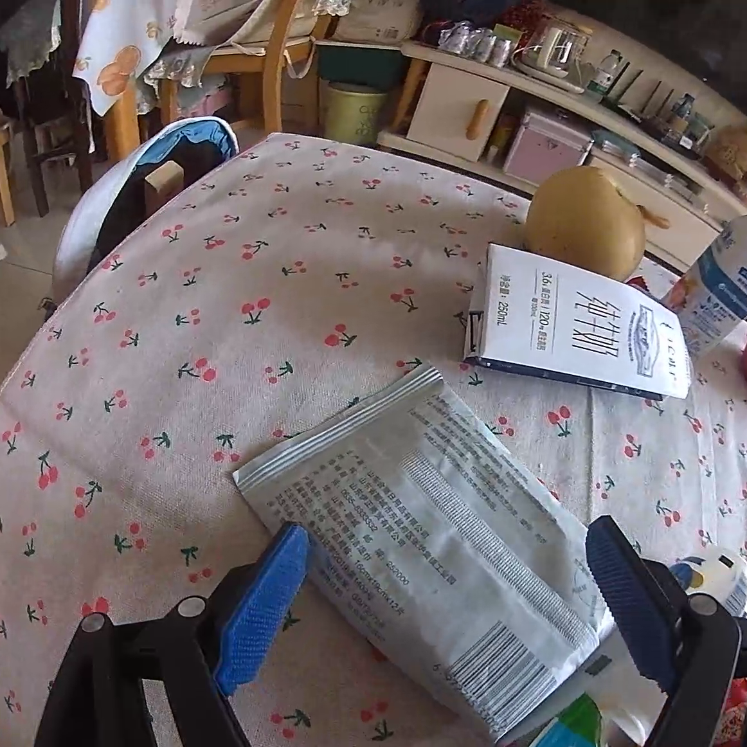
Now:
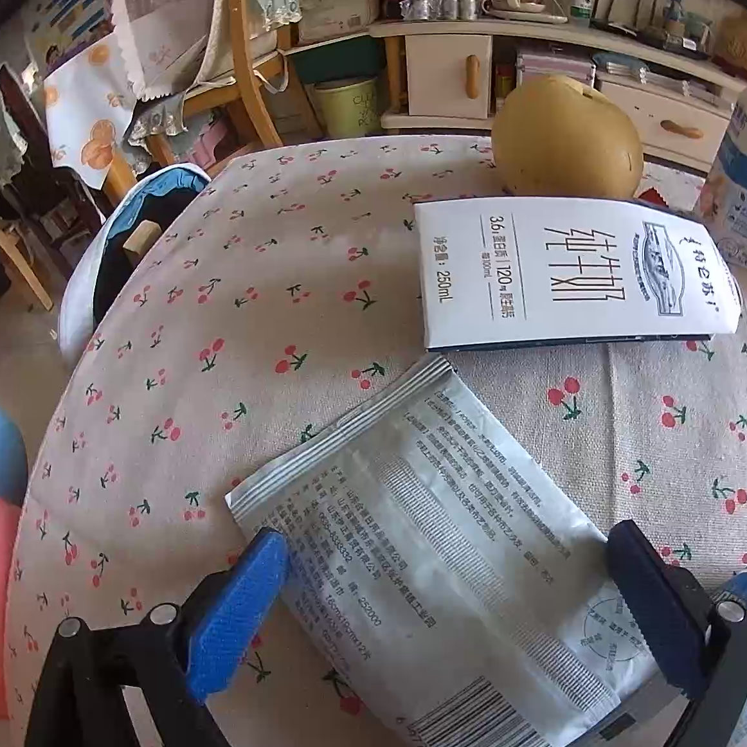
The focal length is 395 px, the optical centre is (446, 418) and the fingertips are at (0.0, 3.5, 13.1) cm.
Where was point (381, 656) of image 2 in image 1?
[412, 611]
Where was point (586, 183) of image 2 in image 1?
[601, 262]
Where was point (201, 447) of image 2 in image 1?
[240, 394]
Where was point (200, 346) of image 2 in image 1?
[243, 299]
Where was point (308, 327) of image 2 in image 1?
[358, 313]
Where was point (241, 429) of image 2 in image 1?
[286, 385]
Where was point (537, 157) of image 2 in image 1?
[571, 231]
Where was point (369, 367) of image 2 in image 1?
[412, 361]
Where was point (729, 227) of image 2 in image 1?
[690, 319]
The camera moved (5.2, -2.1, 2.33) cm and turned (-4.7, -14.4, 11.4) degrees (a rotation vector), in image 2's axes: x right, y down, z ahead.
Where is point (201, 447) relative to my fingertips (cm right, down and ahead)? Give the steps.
Same point in image 1: (240, 394)
Lens distortion: too large to triangulate
Estimated depth ≈ 13.7 cm
Right of the camera ≈ -9.9 cm
Down from the camera ≈ 1.2 cm
From the fingertips = (right, down, depth) - fingertips = (-9.9, 1.2, 13.7) - (0.0, 3.5, 13.1) = (-9.9, -2.3, 0.6) cm
Is that point where the fingertips would close? no
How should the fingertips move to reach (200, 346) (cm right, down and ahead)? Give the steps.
Same point in image 1: (243, 299)
Lens distortion: too large to triangulate
Estimated depth ≈ 16.0 cm
Right of the camera ≈ -11.8 cm
Down from the camera ≈ -3.5 cm
From the fingertips = (right, down, depth) - fingertips = (-11.8, -3.5, 16.0) - (0.0, 3.5, 13.1) = (-11.8, -7.0, 2.9) cm
Is that point where the fingertips would close? no
